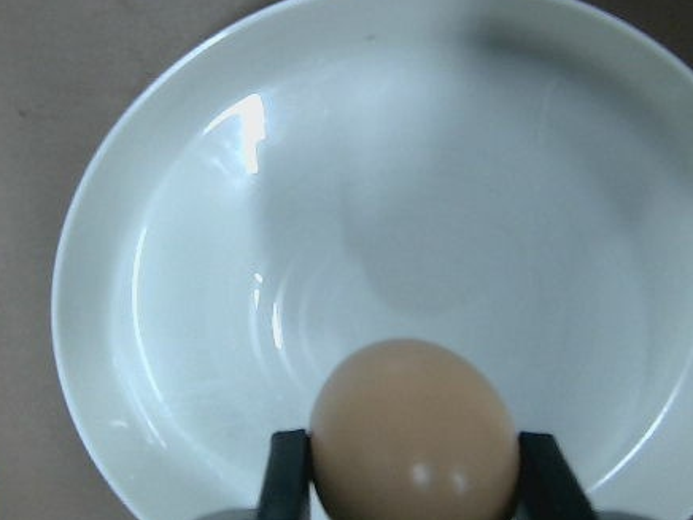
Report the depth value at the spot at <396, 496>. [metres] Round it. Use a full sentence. The distance between the lens and the spot at <396, 496> is 0.13 m.
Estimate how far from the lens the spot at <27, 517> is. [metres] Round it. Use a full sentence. Judging by eye, the spot at <27, 517> is 0.24 m from the camera.
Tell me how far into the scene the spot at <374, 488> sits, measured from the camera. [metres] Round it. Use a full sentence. The spot at <374, 488> has a depth from the camera of 0.13 m.
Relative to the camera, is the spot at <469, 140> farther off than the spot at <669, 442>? no
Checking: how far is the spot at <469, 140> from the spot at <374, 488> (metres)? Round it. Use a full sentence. As the crow flies, the spot at <469, 140> to the spot at <374, 488> is 0.09 m.
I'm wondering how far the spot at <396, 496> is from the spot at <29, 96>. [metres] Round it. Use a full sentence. Going straight from the spot at <29, 96> to the spot at <396, 496> covers 0.13 m.
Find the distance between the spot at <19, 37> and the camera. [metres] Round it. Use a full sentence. The camera is separated from the spot at <19, 37> by 0.18 m.
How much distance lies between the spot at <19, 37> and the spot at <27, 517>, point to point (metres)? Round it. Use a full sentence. The distance from the spot at <19, 37> to the spot at <27, 517> is 0.15 m.
